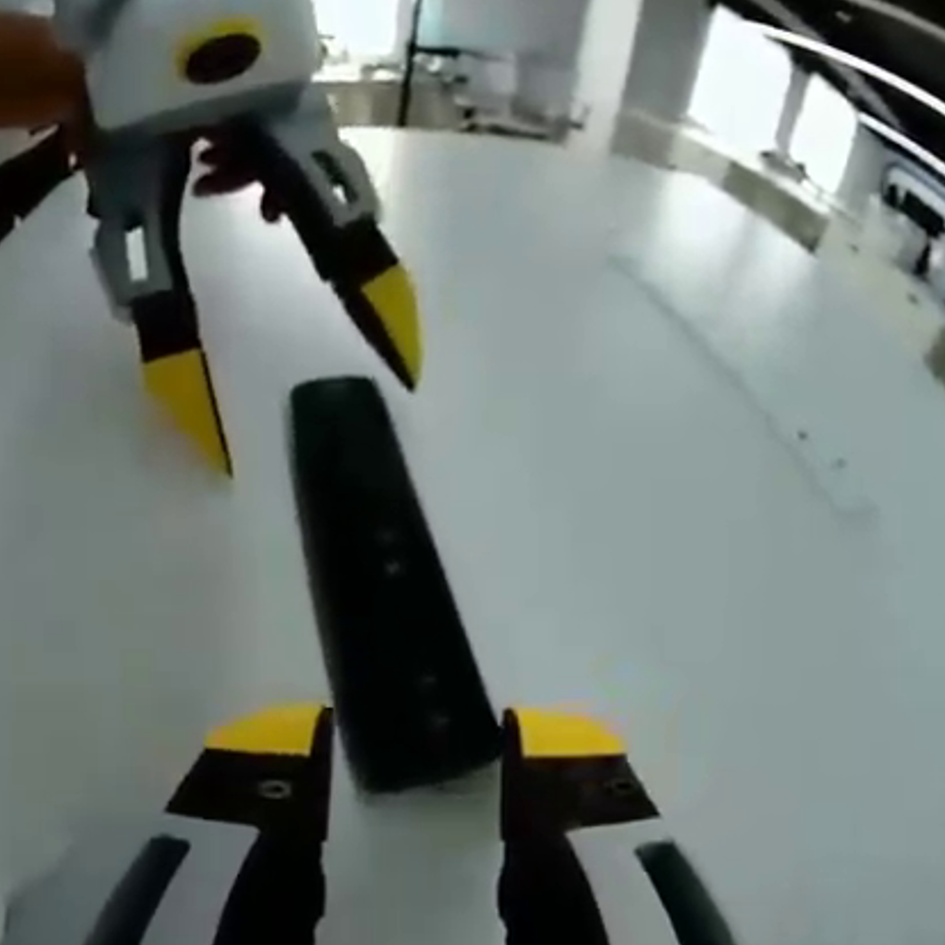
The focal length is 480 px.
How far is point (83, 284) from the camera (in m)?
0.265
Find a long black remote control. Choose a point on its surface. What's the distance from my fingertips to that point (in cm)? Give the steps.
Where the fingertips would meet: at (452, 668), depth ≈ 12.8 cm
Long black remote control: at (416, 717), depth ≈ 11.4 cm
Forward = object depth − fingertip depth = 11.4 − 12.8 = -1.4 cm
Right of the fingertips ≈ -1.0 cm
Down from the fingertips ≈ 0.8 cm
Straight-line distance = √(forward² + right² + down²) = √((-1.4)² + (-1.0)² + 0.8²) = 1.9 cm
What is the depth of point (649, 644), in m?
0.144
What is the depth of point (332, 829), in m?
0.103
